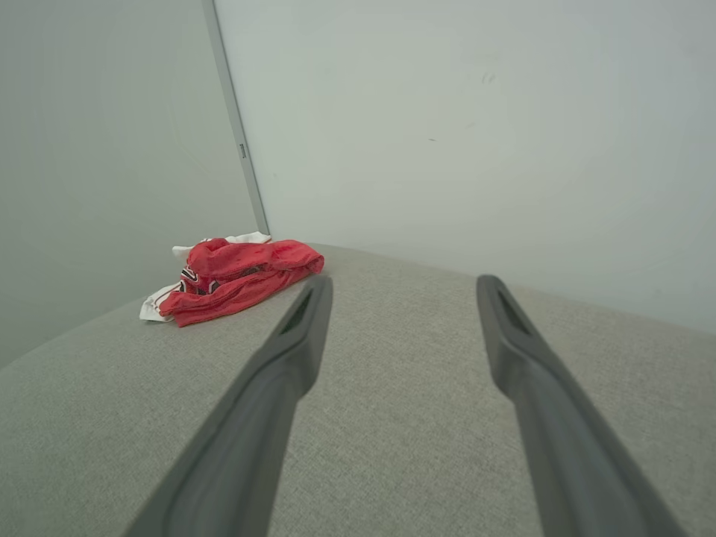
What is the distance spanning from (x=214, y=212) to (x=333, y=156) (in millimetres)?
394

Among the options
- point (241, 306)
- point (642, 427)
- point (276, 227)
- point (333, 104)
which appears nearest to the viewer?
point (642, 427)

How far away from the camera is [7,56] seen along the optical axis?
0.678 metres

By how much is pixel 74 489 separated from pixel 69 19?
859mm

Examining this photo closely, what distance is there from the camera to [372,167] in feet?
2.543

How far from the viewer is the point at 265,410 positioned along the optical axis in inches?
2.80

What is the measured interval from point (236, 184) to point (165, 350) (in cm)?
73.1

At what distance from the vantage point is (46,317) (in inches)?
31.93

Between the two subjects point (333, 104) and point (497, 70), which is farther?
point (333, 104)

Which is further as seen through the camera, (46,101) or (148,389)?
(46,101)

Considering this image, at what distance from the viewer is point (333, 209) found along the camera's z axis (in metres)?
0.913

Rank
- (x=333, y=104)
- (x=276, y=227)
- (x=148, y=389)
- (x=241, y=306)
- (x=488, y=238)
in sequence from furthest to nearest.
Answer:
1. (x=276, y=227)
2. (x=333, y=104)
3. (x=488, y=238)
4. (x=241, y=306)
5. (x=148, y=389)

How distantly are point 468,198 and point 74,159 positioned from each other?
796 millimetres

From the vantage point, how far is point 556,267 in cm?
57.4

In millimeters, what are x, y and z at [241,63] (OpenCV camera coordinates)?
(-294, -518, 939)

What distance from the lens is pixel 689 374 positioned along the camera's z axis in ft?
0.855

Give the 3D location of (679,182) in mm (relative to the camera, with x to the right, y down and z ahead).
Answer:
(418, -113, 418)

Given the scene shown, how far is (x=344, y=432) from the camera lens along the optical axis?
0.268 meters

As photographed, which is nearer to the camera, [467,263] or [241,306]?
[241,306]

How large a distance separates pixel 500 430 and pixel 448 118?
529mm

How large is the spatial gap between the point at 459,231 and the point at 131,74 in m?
0.781

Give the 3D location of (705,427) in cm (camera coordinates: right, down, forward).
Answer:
(23.5, 10.9, 21.4)

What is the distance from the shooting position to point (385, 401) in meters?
0.286
